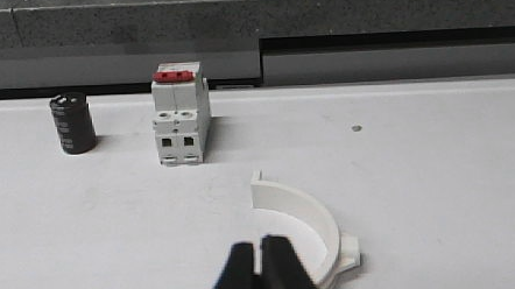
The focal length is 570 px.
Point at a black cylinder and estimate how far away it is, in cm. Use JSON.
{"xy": [69, 106], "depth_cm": 46.8}
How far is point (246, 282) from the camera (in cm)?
9.3
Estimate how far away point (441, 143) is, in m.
0.468
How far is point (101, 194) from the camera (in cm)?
44.0
